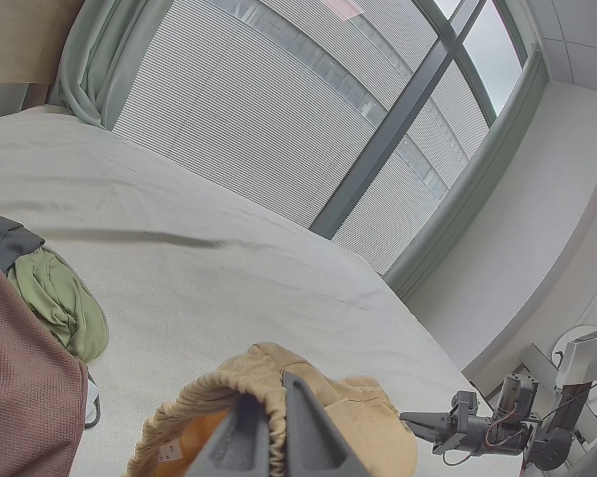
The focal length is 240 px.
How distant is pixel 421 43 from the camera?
127.4 cm

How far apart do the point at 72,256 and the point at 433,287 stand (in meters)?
2.30

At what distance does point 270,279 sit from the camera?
1.972ft

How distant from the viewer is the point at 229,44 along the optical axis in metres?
0.93

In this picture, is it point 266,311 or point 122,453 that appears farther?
point 266,311

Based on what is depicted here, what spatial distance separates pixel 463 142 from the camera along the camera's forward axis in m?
1.66

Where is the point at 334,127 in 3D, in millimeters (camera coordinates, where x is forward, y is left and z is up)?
(1359, -216, 645)

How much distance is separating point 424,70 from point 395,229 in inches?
43.70

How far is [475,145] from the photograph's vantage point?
1737mm

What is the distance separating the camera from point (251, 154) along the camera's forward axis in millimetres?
1248

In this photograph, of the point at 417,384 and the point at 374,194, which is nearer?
the point at 417,384

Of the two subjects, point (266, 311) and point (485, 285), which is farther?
point (485, 285)

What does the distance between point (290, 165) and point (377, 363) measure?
1119mm

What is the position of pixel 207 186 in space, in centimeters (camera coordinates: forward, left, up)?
(97.9, 38.1, 22.3)

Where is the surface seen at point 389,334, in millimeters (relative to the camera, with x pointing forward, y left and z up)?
(783, -318, -322)

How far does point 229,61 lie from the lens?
0.97 meters

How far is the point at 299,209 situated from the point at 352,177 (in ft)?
1.28

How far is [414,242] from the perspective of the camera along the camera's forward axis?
1816mm

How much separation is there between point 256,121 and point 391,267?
1447 mm

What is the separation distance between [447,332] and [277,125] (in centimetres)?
194.5

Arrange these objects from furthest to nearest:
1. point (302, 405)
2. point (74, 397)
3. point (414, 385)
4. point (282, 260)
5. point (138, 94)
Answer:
point (138, 94) > point (282, 260) > point (414, 385) > point (74, 397) > point (302, 405)

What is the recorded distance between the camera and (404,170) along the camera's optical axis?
155.9 centimetres

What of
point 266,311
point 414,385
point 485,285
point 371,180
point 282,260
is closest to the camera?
point 266,311
